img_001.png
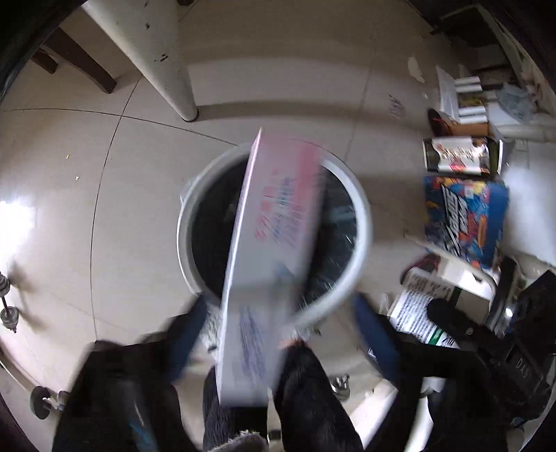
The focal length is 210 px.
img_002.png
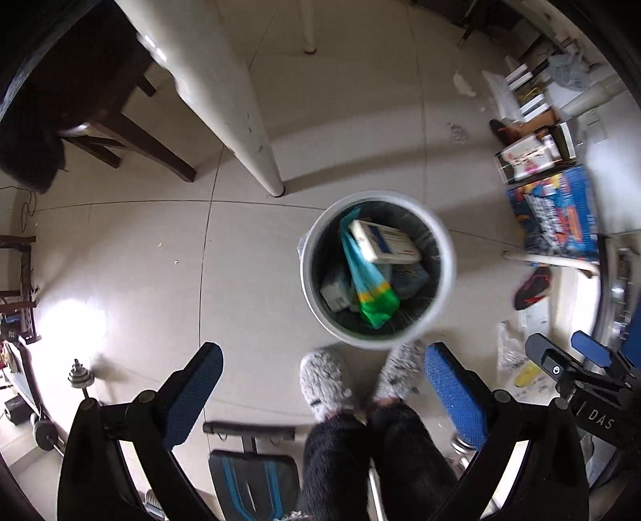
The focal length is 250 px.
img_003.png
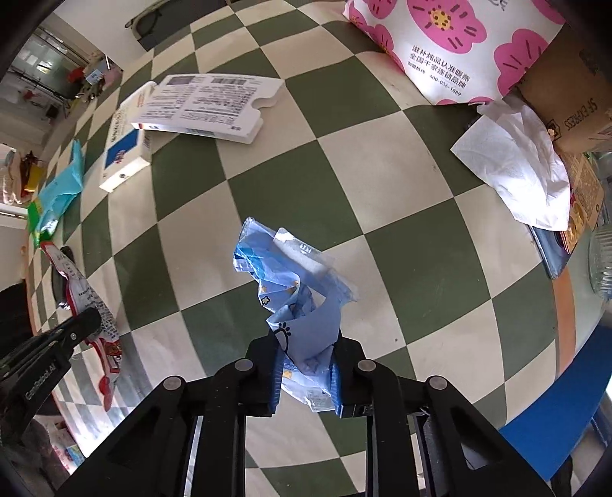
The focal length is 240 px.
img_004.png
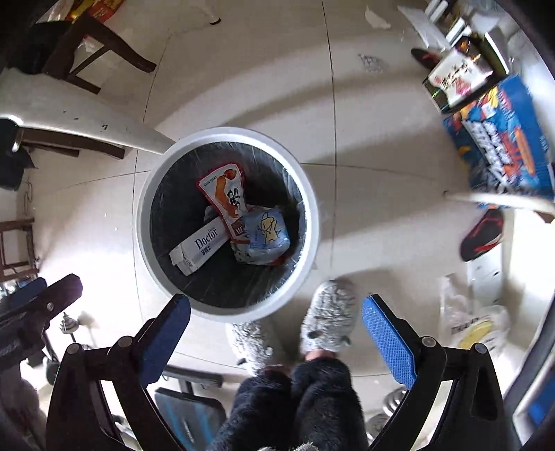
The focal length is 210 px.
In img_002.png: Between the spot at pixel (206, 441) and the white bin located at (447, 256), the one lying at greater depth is the spot at pixel (206, 441).
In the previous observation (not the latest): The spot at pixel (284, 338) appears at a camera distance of 9.5 centimetres.
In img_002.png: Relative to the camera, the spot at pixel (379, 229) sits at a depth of 39.6 centimetres.
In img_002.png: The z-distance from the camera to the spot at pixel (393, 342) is 36.9 centimetres.
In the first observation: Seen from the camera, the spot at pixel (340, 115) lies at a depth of 49.4 centimetres.
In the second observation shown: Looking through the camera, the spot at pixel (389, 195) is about 36.2 centimetres away.
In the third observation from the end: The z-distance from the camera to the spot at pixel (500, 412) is 6.0 centimetres.
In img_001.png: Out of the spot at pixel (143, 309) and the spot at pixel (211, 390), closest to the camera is the spot at pixel (211, 390).
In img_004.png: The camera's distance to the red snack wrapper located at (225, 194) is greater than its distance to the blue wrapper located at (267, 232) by 5.5 centimetres.
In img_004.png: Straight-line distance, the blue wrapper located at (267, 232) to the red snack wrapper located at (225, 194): 11.7 centimetres.
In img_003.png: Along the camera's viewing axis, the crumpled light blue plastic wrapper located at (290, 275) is 12.3 centimetres out.
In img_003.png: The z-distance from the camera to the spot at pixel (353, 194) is 22.0 centimetres.
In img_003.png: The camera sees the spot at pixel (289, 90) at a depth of 23.6 centimetres.
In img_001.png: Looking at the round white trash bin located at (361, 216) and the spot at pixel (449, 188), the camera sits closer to the round white trash bin located at (361, 216).
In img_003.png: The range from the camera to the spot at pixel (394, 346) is 20.6 centimetres.
